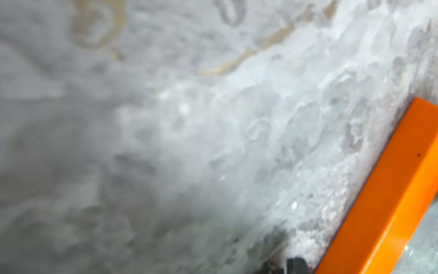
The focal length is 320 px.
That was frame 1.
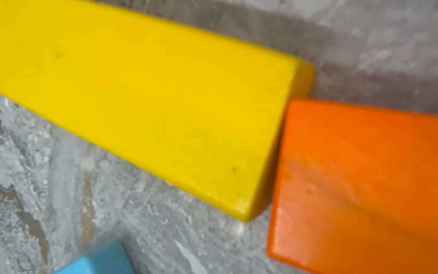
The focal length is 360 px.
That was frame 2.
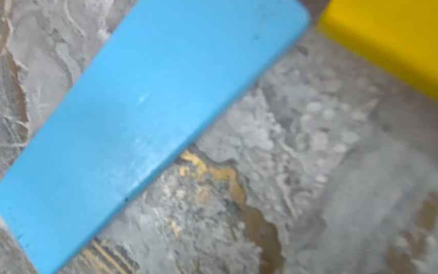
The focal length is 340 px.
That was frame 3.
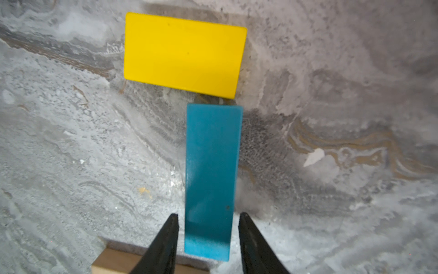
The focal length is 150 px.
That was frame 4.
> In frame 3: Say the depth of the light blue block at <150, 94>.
73 millimeters
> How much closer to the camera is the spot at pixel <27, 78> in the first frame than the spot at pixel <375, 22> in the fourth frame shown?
28 millimeters
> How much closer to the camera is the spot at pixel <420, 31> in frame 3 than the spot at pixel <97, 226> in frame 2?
43 millimeters
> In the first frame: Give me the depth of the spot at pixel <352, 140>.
91 millimeters
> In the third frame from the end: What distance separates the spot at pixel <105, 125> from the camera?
83 millimeters
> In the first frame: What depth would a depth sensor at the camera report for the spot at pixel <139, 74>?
52 millimeters
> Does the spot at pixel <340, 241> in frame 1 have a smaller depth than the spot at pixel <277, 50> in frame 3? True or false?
false
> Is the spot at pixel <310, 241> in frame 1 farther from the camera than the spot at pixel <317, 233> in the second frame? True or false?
true
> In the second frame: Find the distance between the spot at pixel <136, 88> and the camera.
78 millimeters
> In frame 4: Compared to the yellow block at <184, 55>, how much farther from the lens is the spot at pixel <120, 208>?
42 millimeters
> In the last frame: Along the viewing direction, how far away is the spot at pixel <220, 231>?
86 millimeters
